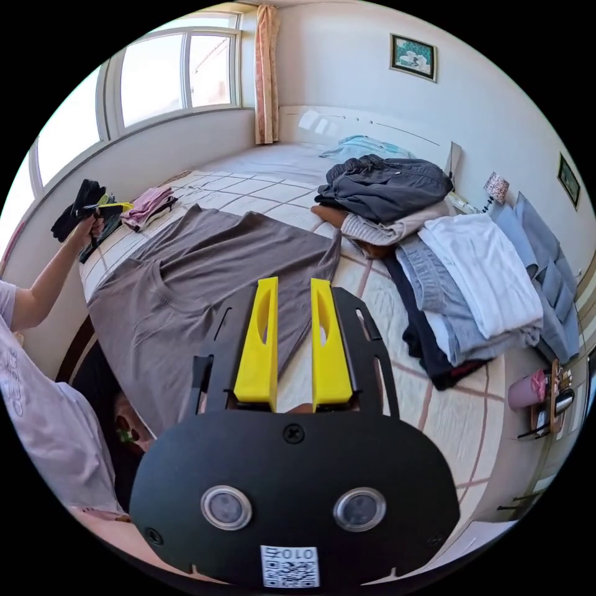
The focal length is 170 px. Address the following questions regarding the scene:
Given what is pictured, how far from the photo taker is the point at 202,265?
0.35m

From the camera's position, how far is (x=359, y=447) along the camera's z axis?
0.132 feet

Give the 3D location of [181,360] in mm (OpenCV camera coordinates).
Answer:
(-184, 88, 229)

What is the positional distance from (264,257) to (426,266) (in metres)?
0.32

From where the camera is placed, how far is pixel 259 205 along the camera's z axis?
1.694 ft

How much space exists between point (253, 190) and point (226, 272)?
0.46 metres

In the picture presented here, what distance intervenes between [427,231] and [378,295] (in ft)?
0.53

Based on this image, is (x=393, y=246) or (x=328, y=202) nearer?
(x=393, y=246)

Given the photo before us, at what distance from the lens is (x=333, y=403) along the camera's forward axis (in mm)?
60

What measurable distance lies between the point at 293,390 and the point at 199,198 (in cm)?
76.7

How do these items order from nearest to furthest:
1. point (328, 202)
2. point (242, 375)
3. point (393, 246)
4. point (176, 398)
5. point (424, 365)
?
point (242, 375) → point (176, 398) → point (424, 365) → point (393, 246) → point (328, 202)

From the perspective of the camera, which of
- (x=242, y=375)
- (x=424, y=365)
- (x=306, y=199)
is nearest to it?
(x=242, y=375)

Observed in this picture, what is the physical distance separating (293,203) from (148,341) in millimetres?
556

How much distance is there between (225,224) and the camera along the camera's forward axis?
1.468ft

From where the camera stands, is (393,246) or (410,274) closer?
(410,274)

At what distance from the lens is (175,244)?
40.0 centimetres

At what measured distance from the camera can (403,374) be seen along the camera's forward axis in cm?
23.7

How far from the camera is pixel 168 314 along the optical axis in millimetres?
274

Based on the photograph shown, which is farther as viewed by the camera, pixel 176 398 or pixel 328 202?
pixel 328 202

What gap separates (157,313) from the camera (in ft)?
0.89

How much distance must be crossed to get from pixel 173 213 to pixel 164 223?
0.06 meters

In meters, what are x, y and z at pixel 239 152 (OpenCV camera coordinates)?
(-0.532, -1.349, 1.149)

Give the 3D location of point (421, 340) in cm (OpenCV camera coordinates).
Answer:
(19.9, 5.9, 23.9)
